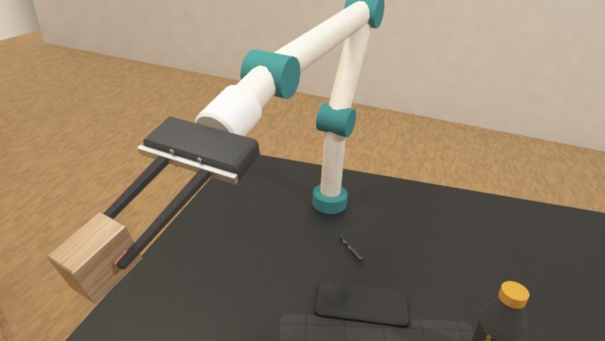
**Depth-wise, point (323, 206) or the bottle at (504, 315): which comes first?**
the bottle at (504, 315)

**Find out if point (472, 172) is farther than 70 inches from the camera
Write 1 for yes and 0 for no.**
1

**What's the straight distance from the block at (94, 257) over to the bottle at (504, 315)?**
approximately 17.4 inches

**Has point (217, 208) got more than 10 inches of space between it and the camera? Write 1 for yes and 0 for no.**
1

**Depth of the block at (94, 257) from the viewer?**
approximately 13.0 inches

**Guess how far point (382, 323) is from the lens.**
approximately 24.8 inches

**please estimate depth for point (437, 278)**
approximately 28.3 inches

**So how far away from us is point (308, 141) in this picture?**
approximately 117.0 inches

